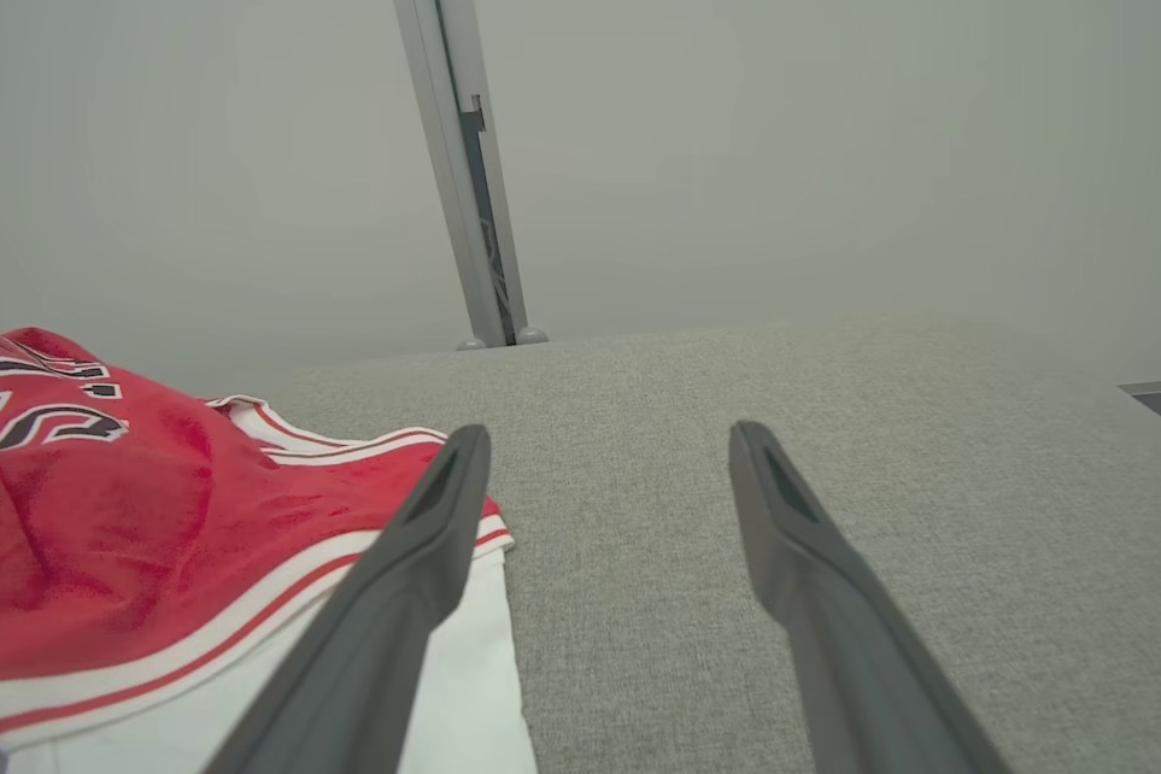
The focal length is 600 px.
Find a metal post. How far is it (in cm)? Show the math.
Location: (456, 147)
Endpoints: (423, 130), (494, 116)
Apparent size = √((494 - 423)² + (130 - 116)²) = 72 px
Real size ≈ 7.4 cm
Distance = focal length × real size / apparent size = 600 × 7.4 / 72 = 61.7 cm
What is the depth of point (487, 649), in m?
0.197
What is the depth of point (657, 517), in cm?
24.6
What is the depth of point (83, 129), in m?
0.592
